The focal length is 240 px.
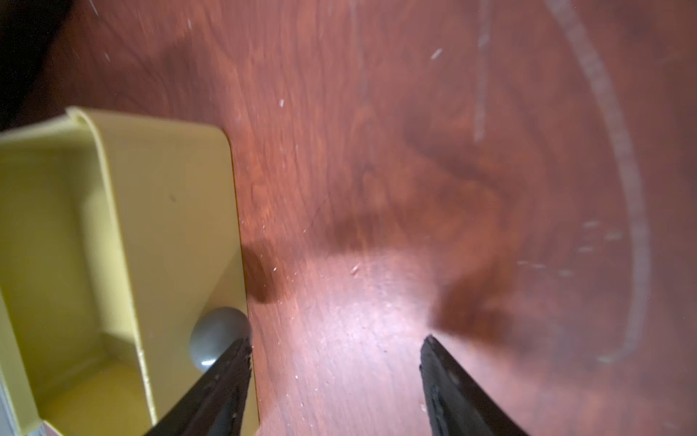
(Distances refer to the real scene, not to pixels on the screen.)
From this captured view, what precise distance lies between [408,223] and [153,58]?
174 millimetres

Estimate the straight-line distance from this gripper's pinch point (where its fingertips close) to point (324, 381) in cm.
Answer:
5.4

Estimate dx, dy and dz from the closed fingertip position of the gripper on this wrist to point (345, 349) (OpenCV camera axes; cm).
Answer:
(0.4, 1.4, 3.0)

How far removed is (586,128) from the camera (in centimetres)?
7.3

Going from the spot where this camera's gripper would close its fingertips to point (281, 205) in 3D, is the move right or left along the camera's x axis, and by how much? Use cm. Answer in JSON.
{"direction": "left", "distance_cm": 3.0}

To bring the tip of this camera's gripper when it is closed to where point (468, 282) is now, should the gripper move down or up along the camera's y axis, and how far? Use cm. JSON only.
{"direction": "up", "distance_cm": 2.6}

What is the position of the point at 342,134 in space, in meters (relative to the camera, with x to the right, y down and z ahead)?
(0.002, -0.032, 0.106)

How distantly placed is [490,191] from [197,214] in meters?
0.12

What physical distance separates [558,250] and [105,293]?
12.49 inches

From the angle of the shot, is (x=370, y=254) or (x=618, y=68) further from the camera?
(x=370, y=254)

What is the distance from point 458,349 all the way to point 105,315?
29.3 cm

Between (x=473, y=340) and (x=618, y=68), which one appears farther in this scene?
(x=473, y=340)

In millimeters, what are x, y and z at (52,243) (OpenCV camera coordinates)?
(-234, 23, 200)

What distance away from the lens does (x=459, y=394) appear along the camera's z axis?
67mm

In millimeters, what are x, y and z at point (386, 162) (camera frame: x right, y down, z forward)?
(20, -20, 99)

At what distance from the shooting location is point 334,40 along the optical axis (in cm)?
10.0

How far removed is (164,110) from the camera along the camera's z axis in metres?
0.15

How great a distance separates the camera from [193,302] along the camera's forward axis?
0.377 feet

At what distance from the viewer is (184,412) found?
0.06 metres

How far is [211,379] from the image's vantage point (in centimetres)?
7.3

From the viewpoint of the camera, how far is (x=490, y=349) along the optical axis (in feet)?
0.31

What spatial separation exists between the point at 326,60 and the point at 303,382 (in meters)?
0.16

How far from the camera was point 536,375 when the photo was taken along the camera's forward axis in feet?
0.30

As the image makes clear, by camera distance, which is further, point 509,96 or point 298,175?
point 298,175
